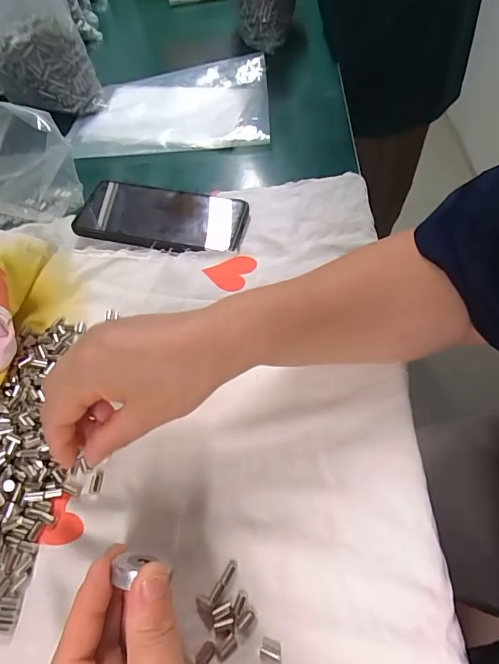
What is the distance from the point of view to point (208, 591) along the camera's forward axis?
24.1 centimetres

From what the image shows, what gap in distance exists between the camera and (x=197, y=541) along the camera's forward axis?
0.838ft

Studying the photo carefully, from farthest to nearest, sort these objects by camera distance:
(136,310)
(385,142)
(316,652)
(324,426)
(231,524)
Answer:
(385,142) > (136,310) > (324,426) > (231,524) > (316,652)

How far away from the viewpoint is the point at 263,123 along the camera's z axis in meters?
0.512

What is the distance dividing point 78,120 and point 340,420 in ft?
1.737

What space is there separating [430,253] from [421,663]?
0.760 feet

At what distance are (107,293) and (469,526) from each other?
0.408 metres

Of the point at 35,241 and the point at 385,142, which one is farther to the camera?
the point at 385,142

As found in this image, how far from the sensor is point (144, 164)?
509 mm

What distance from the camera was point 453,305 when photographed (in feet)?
0.937

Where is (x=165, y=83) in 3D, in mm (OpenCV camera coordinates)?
(-117, -347, 601)

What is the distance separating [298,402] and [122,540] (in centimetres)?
14.2

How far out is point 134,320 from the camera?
0.808ft

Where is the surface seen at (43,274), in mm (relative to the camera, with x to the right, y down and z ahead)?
(-187, -52, 391)

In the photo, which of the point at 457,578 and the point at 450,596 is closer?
the point at 450,596

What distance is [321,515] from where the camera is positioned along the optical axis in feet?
0.864

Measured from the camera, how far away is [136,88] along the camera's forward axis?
604mm

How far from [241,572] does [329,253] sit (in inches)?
10.40

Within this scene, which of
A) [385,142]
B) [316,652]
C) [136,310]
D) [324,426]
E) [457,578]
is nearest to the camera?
[316,652]

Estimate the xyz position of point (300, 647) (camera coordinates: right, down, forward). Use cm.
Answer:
(2.6, 16.5, 22.5)

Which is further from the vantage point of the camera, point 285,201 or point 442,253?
point 285,201

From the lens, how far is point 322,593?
23.9cm

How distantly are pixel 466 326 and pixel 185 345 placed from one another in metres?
0.205
